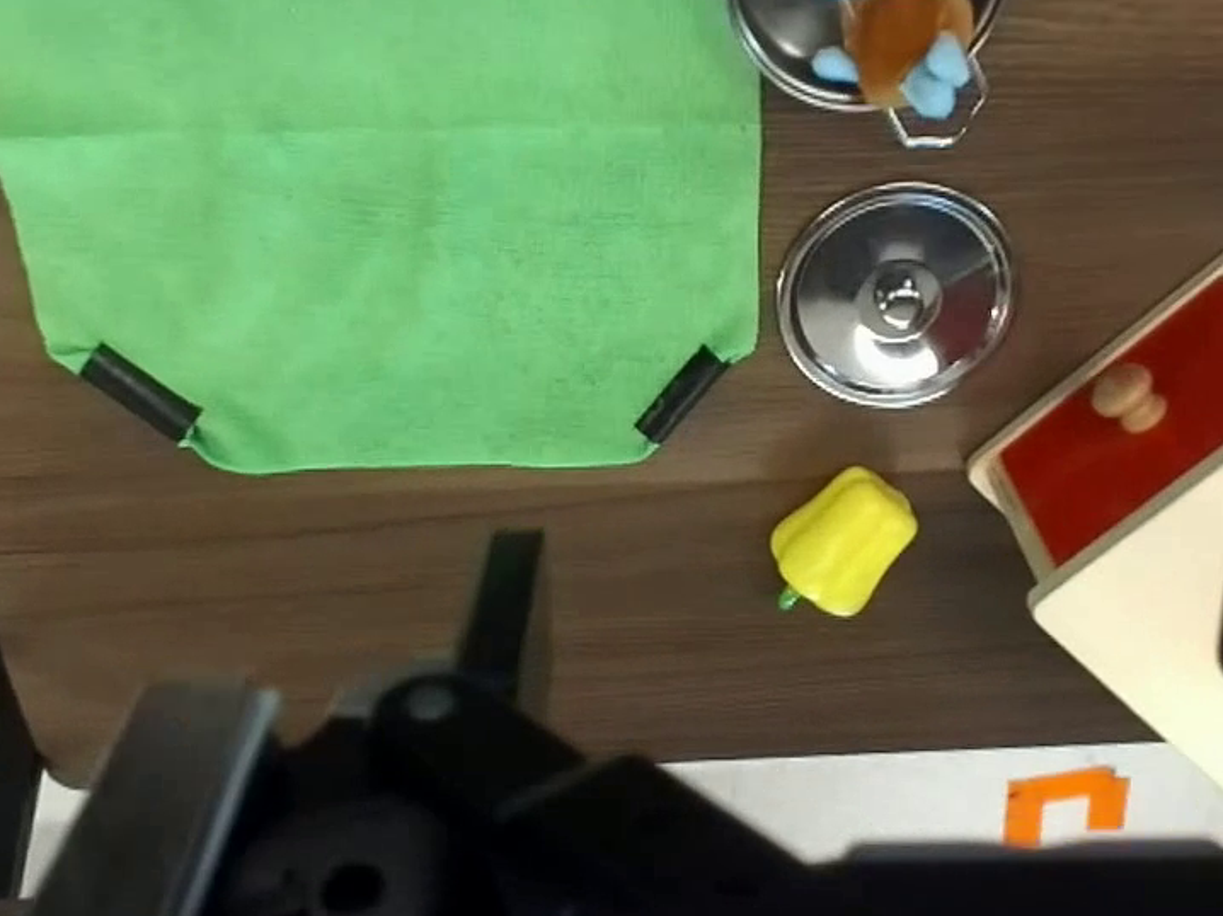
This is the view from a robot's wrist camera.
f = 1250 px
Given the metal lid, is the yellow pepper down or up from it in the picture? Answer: down
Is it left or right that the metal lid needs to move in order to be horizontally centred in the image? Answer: left
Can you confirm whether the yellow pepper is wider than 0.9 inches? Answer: yes
